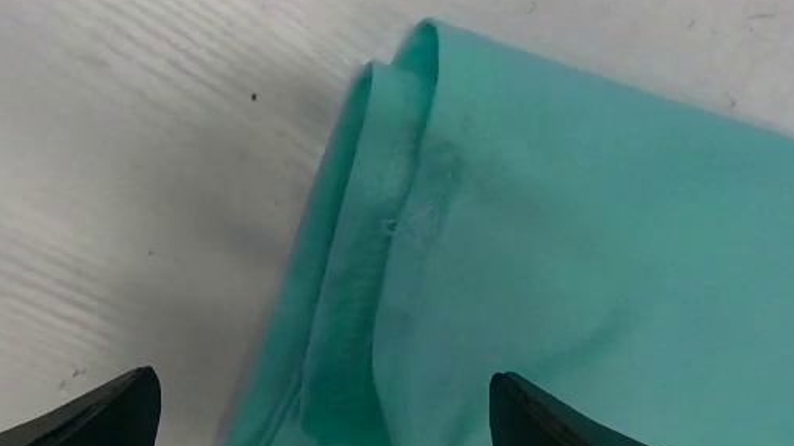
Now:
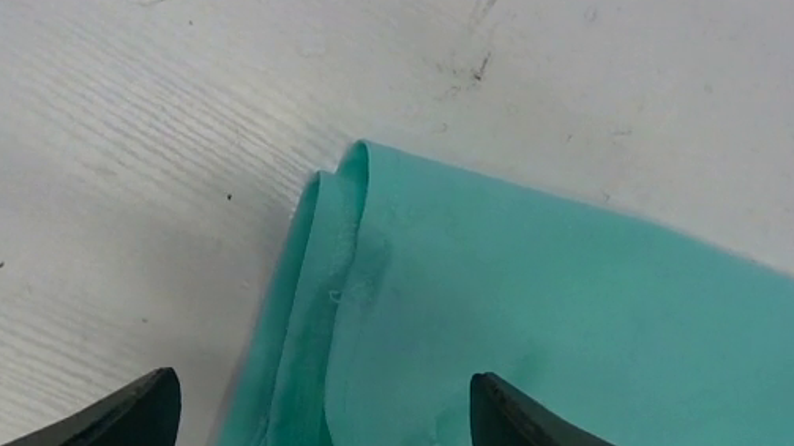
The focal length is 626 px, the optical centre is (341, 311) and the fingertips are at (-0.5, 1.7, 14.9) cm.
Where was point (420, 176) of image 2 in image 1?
[503, 70]
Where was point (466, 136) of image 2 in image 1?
[561, 18]
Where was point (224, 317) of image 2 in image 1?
[249, 248]
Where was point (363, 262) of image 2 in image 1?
[426, 183]
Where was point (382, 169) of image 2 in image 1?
[456, 59]
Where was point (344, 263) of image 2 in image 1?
[402, 185]
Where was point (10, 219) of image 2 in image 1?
out of view
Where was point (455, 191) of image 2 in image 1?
[545, 91]
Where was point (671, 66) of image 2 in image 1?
out of view
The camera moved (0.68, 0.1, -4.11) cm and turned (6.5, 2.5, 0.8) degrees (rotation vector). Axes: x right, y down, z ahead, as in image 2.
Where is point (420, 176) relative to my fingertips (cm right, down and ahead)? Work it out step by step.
Same point in image 1: (503, 70)
Lens distortion: small
Without the rotation = (503, 70) rotated by (-6.5, -2.5, -0.8) degrees = (466, 148)
Disparity in x = 466 - 420 = 46 px
Pixels from centre = 466 - 341 = 125 px
Depth = (focal length * move right - pixels from centre * move ahead) / disparity = (626 * 0.68 - 125 * (-4.11)) / 46 = (425.68 - (-513.75)) / 46 = 939.43 / 46 = 20.4 cm
Right of the camera = (x - centre x) * depth / focal length = (420 - 341) * 20.4 / 626 = 2.6 cm
Down from the camera = (y - centre y) * depth / focal length = (176 - 311) * 20.4 / 626 = -4.4 cm
From the fingertips = (right, down, depth) - fingertips = (2.6, -4.4, 20.4) - (-0.5, 1.7, 14.9) = (3.1, -6.1, 5.5) cm
Between the fingers? no
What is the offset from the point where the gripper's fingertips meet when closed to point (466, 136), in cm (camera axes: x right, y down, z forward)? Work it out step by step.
Same point in image 1: (561, 18)
Lens distortion: small
Without the rotation = (561, 18) rotated by (-6.5, -2.5, -0.8) degrees = (518, 101)
Disparity in x = 518 - 466 = 52 px
Pixels from centre = 518 - 341 = 177 px
Depth = (focal length * move right - pixels from centre * move ahead) / disparity = (626 * 0.68 - 177 * (-4.11)) / 52 = (425.68 - (-727.47)) / 52 = 1153.15 / 52 = 22.2 cm
Right of the camera = (x - centre x) * depth / focal length = (466 - 341) * 22.2 / 626 = 4.4 cm
Down from the camera = (y - centre y) * depth / focal length = (136 - 311) * 22.2 / 626 = -6.2 cm
From the fingertips = (right, down, depth) - fingertips = (4.4, -6.2, 22.2) - (-0.5, 1.7, 14.9) = (4.9, -7.9, 7.3) cm
Between the fingers? no
